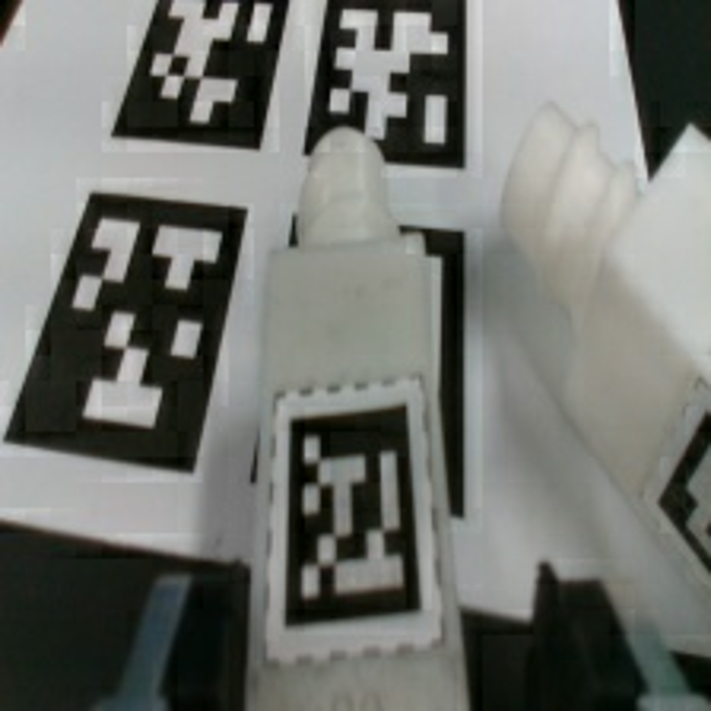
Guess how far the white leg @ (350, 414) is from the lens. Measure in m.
0.08m

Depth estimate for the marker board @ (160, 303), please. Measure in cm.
13cm

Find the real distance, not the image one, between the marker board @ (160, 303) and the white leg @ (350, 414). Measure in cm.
7cm

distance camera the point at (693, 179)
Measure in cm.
10cm

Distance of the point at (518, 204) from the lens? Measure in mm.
111mm

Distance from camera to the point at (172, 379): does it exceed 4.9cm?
yes

